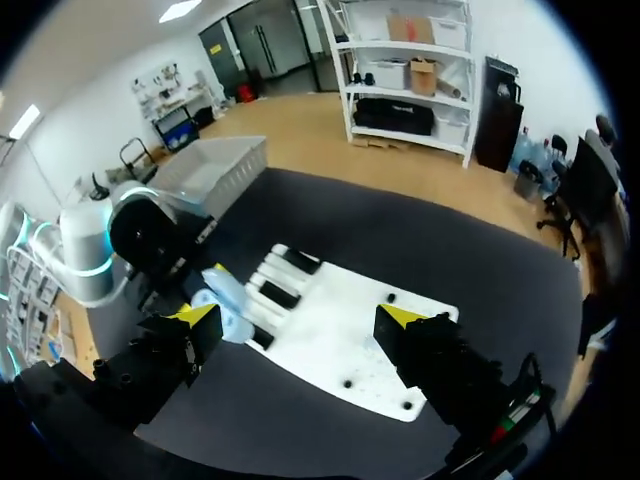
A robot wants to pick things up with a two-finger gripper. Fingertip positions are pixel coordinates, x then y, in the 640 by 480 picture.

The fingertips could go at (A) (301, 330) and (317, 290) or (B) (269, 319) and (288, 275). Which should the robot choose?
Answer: B

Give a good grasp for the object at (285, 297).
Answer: [[275, 313], [289, 286]]

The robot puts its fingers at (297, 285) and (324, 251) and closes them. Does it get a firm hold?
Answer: Yes

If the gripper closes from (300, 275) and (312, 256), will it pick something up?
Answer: Yes

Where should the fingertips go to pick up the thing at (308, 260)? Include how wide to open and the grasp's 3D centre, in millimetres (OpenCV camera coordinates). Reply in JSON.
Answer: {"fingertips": [[296, 276], [311, 253]], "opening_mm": 43, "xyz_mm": [-3, 45, 306]}

